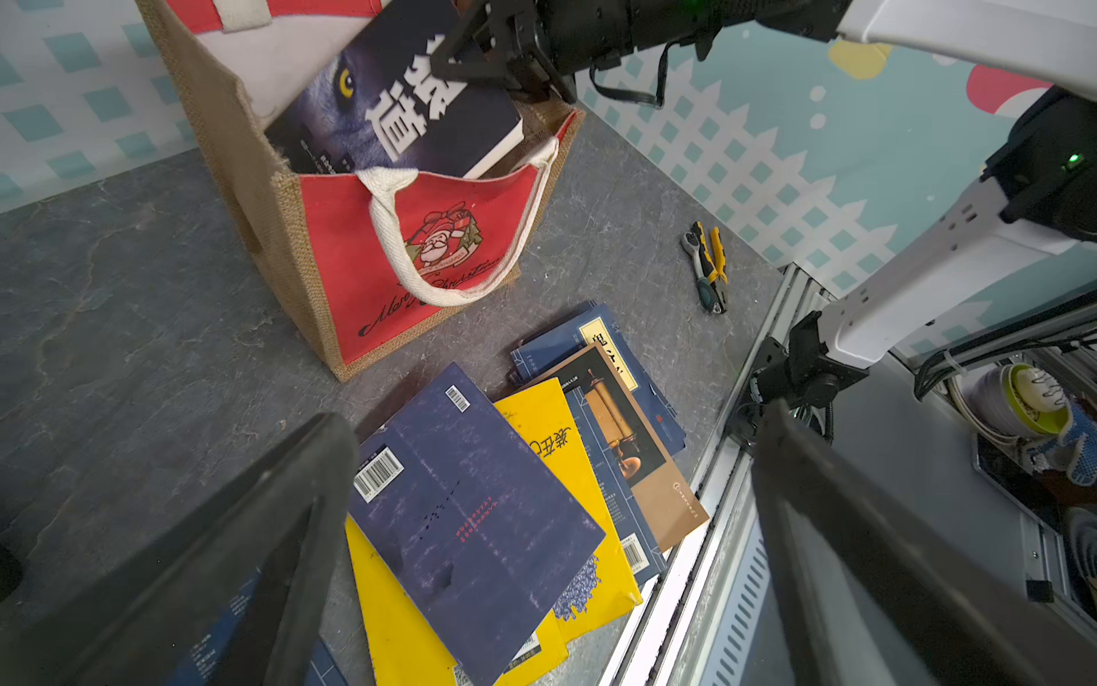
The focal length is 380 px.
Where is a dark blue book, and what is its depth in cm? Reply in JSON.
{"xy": [481, 534], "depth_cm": 31.9}
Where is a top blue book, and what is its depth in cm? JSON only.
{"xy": [592, 327], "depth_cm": 48.9}
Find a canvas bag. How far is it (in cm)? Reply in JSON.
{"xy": [333, 234], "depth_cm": 23.3}
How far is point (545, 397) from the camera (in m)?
0.409
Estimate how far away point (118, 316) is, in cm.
35.4
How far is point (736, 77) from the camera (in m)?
0.608
